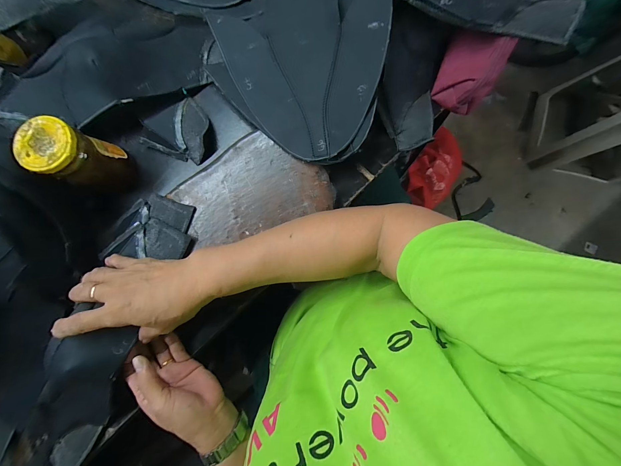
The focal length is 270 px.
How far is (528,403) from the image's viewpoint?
118 mm

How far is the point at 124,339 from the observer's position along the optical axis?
0.31 m

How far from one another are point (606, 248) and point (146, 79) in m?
1.60

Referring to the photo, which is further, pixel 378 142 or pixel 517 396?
pixel 378 142

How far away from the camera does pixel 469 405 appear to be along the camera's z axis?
14.0cm

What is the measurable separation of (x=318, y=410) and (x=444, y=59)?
1.428 feet

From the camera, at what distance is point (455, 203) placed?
3.613 feet

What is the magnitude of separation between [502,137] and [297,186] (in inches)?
42.91

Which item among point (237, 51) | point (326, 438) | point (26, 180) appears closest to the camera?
point (326, 438)

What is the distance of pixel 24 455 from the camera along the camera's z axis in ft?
1.22

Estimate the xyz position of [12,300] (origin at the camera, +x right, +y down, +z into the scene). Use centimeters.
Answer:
(-36.1, 8.2, 32.0)

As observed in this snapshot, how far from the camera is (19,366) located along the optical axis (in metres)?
0.35

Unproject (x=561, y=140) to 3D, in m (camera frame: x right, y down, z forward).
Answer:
(0.921, -0.340, 1.001)

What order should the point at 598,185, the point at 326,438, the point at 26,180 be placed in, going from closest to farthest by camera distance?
the point at 326,438 → the point at 26,180 → the point at 598,185

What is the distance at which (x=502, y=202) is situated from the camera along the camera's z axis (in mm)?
1110

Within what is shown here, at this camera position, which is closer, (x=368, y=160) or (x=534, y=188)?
(x=368, y=160)

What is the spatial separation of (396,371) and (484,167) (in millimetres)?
1157

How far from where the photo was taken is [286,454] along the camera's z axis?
0.21 meters

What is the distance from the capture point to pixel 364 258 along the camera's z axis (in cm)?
26.5

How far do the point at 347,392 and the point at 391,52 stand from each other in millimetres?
385

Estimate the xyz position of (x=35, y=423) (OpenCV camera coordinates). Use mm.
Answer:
(-377, 261, 361)

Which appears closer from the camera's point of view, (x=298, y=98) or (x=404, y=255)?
(x=404, y=255)

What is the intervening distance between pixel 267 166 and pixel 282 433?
0.946 ft
